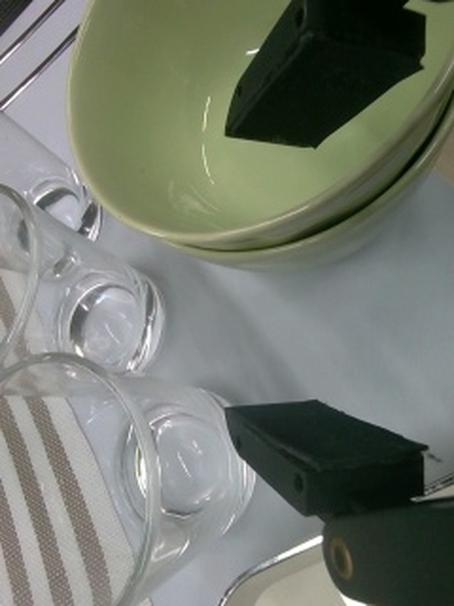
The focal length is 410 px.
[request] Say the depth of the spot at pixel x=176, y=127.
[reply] about 16.9 cm
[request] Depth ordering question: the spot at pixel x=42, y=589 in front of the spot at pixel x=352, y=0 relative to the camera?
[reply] no
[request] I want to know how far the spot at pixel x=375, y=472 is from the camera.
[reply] about 6.7 cm
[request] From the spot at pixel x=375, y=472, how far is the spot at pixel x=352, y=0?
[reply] about 7.9 cm
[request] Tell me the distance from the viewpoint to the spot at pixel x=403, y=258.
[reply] about 16.4 cm
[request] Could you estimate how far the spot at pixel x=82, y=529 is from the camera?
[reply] about 19.1 cm
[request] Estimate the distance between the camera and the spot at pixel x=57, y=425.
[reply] about 21.2 cm
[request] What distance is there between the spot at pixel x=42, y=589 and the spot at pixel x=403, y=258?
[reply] about 17.1 cm
